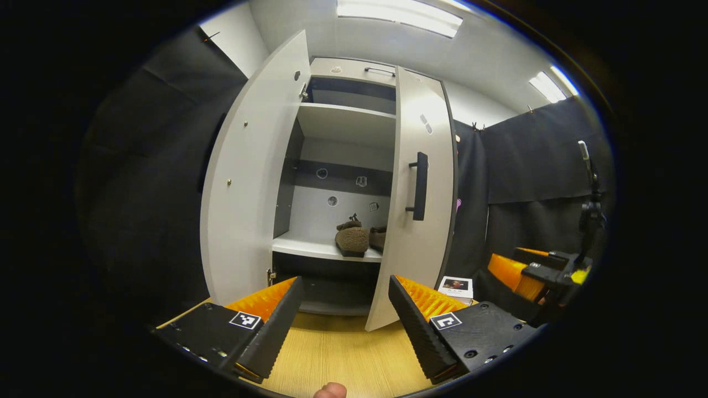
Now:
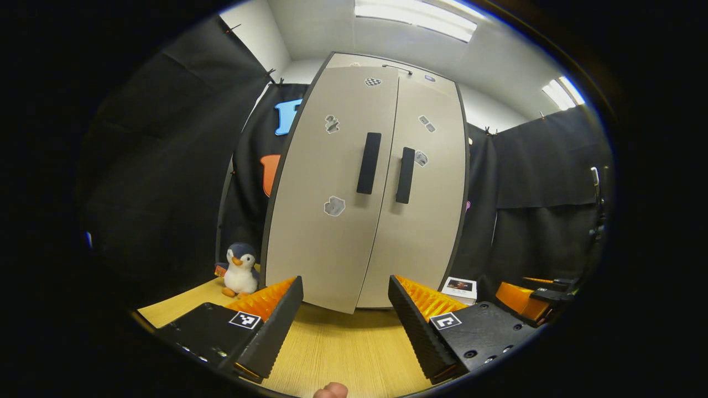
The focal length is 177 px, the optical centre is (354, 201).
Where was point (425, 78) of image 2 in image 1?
[408, 79]
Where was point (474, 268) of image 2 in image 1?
[469, 266]
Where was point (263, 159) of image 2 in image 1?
hidden
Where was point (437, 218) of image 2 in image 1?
[428, 223]
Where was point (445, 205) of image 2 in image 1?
[436, 209]
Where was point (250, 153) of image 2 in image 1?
hidden
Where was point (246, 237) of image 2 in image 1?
hidden
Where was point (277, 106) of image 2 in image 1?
hidden
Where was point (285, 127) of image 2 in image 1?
hidden
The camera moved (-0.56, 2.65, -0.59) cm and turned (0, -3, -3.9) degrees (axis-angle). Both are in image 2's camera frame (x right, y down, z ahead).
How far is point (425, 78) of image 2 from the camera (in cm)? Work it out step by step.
Match in image 1: (408, 79)
Lens distortion: too large to triangulate
Depth by eye ≈ 41.0 cm
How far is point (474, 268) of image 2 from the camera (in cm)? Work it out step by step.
Match in image 1: (469, 266)
Lens distortion: too large to triangulate
Depth by eye ≈ 100.3 cm
